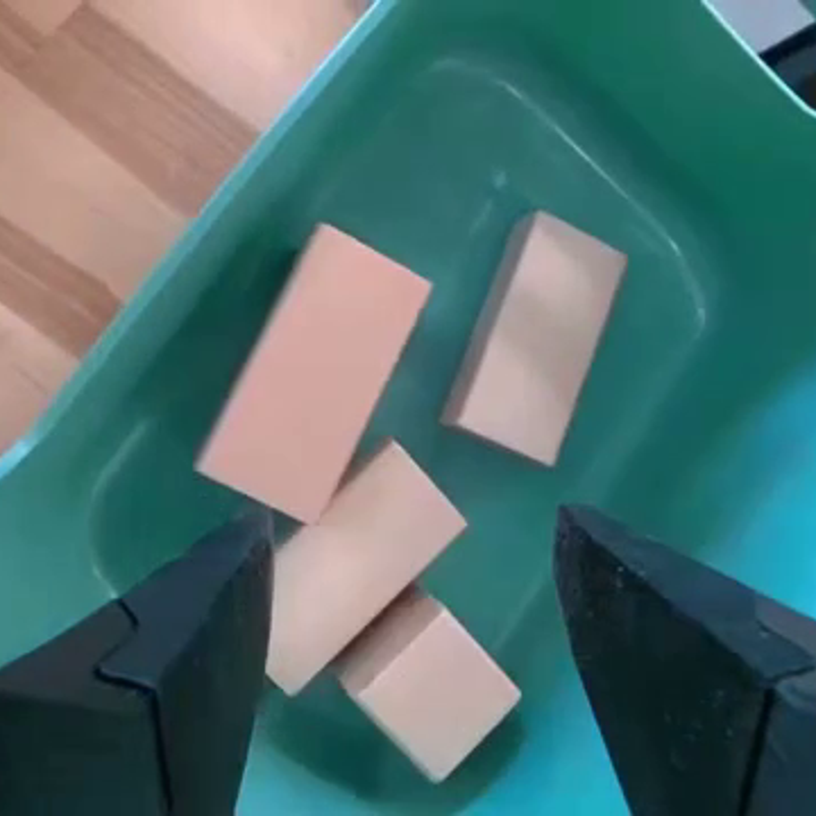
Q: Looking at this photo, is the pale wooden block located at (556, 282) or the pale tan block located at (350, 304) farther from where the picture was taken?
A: pale wooden block
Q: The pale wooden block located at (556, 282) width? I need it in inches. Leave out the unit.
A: 1.3
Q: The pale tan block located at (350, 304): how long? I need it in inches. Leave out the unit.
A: 2.4
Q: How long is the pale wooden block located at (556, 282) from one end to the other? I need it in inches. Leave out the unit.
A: 2.4
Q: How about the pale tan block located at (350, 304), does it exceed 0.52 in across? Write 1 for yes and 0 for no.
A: 1
